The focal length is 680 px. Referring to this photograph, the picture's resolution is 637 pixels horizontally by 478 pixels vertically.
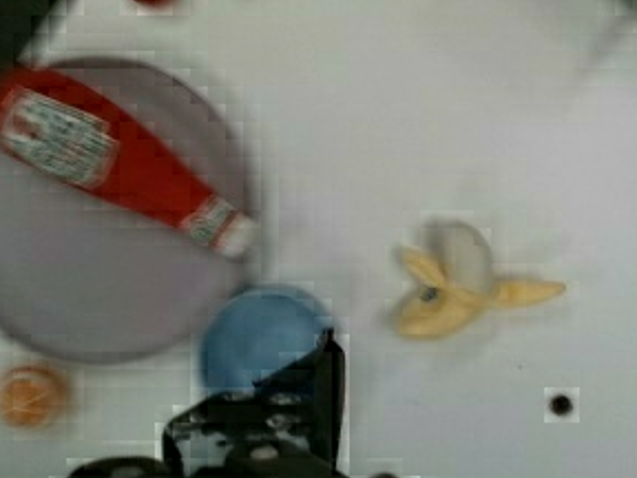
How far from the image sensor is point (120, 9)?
0.59 meters

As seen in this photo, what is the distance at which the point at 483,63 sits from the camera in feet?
1.91

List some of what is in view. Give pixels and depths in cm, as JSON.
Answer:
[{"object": "banana", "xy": [458, 284], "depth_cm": 55.8}]

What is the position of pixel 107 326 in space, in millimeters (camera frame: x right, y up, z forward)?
(-168, -70, 561)

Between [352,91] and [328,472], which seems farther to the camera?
[352,91]

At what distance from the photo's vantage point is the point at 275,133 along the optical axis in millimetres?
589

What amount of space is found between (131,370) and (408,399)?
229mm

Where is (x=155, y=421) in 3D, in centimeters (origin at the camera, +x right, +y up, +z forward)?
(-13.2, -14.9, 57.1)

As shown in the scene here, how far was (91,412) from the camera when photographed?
1.881 ft

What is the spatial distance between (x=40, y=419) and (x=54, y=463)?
38 mm

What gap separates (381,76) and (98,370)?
342 mm

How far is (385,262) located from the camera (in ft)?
1.88

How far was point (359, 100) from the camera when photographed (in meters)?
0.59

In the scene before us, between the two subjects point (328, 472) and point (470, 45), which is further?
point (470, 45)

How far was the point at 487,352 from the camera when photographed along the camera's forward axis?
22.06 inches

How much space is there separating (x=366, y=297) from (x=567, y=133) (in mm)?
223

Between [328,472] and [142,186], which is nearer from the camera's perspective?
[328,472]

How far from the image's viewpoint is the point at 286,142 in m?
0.59
